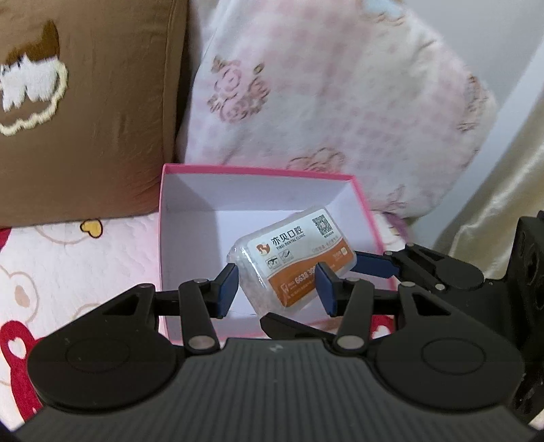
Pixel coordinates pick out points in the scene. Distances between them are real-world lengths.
### Length of the straight line joining the spot at (488, 235) and the spot at (192, 287)? Reply in plain English.
Roughly 762 millimetres.

### What distance is there between the spot at (206, 69) and the spot at (342, 113)? Reply in plain English.
About 185 millimetres, straight-line.

### What's the depth to the spot at (442, 61)? Reply in plain English.
Approximately 271 millimetres.

